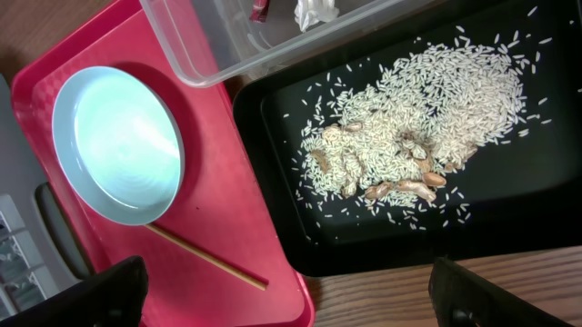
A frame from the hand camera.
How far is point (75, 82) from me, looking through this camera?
about 13.1 in
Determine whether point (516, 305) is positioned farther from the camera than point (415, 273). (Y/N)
N
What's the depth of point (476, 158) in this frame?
about 9.5 in
